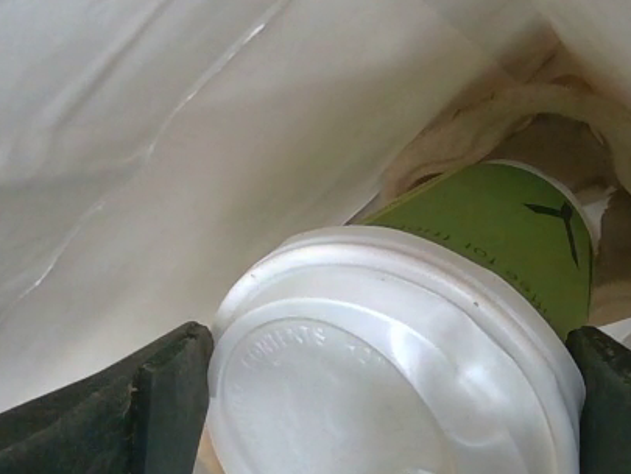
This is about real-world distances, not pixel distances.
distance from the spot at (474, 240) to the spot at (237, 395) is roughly 58mm
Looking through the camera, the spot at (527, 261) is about 144mm away.
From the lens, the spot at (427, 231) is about 139mm away.
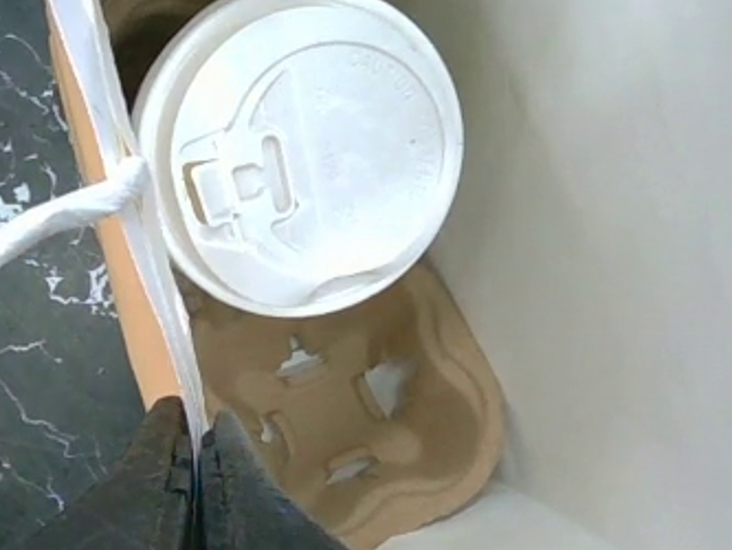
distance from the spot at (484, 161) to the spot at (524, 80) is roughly 36mm
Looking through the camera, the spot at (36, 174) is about 377mm away.
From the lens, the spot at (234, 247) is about 238mm away.
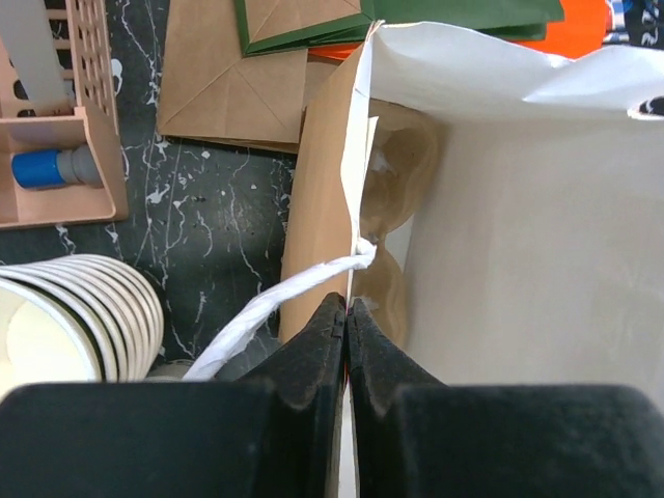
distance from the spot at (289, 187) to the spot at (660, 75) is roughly 299mm
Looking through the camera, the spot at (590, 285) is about 206mm away.
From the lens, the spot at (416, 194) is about 373mm away.
